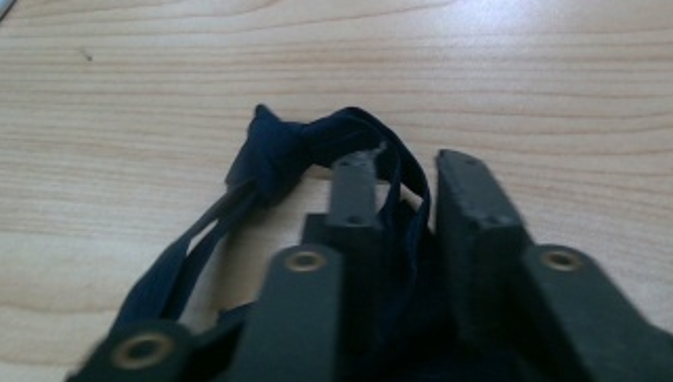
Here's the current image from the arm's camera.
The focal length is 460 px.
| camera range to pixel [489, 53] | 13.2 centimetres |
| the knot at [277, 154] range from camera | 10.3 centimetres |
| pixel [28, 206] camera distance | 13.2 centimetres |
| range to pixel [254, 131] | 10.6 centimetres |
